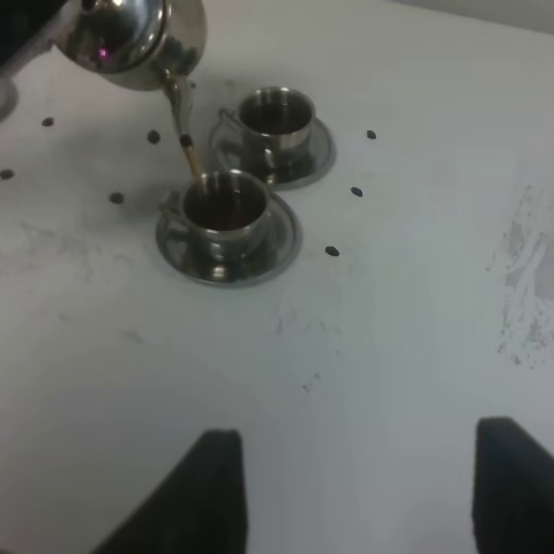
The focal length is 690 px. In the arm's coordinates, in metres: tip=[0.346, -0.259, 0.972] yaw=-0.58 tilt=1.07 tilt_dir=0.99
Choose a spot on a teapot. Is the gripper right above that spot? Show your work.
Teapot: at (143, 35)
Spot straight below the gripper: below the image
Offset right in the image ≈ -0.097 m
Offset up in the image ≈ 0.278 m
Image right, in the arm's axes = (cos(yaw), sin(yaw)) = (cos(-0.58), sin(-0.58)) = (0.836, -0.548)
Image up, in the arm's axes = (-sin(yaw), cos(yaw)) = (0.548, 0.836)
Move = offset right × image right + offset up × image up = -0.097 × (0.836, -0.548) + 0.278 × (0.548, 0.836) = (0.071, 0.286) m
Target = tip + move = (0.346, -0.259) + (0.071, 0.286) = (0.417, 0.027) m
Distance to move = √(0.071² + 0.286²) = 0.295 m
Lined up (within 0.02 m)? 0.295 ≥ 0.02, so no
